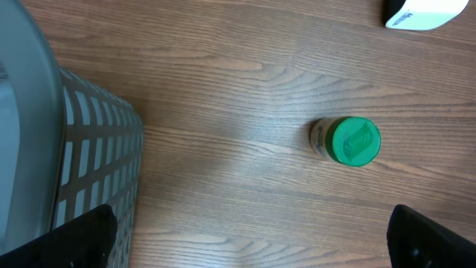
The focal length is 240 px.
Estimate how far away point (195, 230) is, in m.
0.390
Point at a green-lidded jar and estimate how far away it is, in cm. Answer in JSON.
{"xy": [344, 136], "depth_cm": 30.8}
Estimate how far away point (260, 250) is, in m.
0.398
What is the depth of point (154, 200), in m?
0.384
